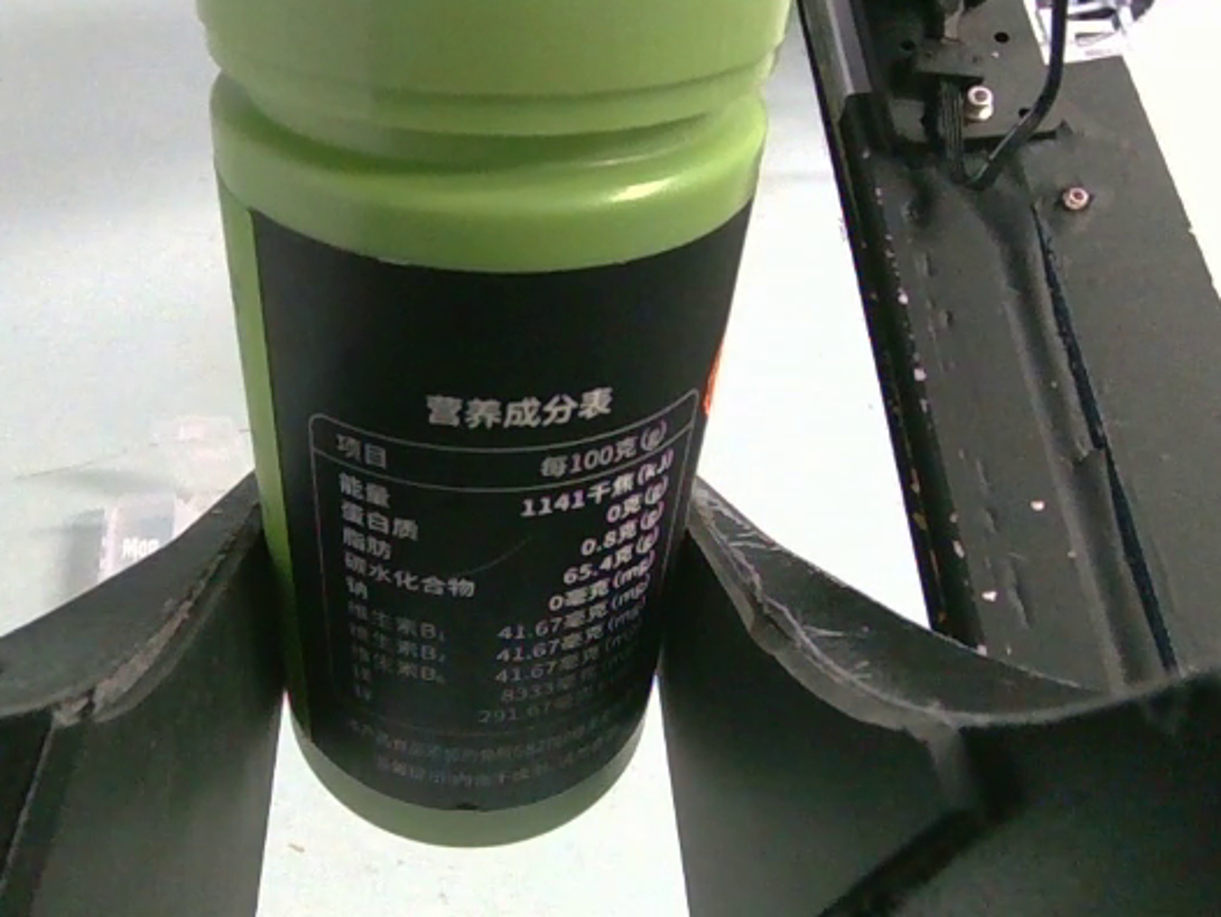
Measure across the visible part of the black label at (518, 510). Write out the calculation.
Real span ≈ 3.9 cm
Edges: (288, 512), (682, 510)
Apparent span = √((682 − 288)² + (512 − 510)²) = 394 px
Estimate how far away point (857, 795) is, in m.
0.063
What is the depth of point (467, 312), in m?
0.076
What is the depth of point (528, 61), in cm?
6.5
